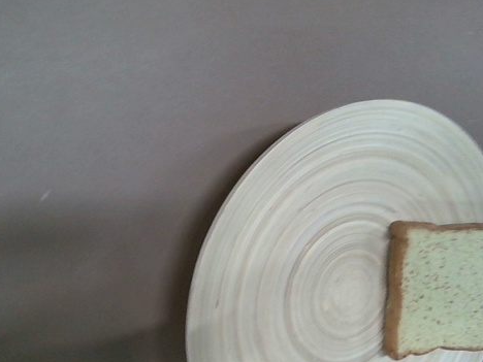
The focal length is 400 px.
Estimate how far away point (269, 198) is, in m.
0.26
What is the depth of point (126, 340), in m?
0.27
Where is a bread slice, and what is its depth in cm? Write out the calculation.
Location: (470, 285)
Endpoints: (466, 349), (469, 223)
Apparent size = √((469 - 466)² + (349 - 223)²) = 126 px
True size ≈ 11.0 cm
Depth = focal length × true size / apparent size = 400 × 11.0 / 126 = 34.9 cm
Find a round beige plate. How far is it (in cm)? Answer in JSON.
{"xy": [288, 290], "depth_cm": 29.9}
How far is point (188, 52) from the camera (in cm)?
25.3
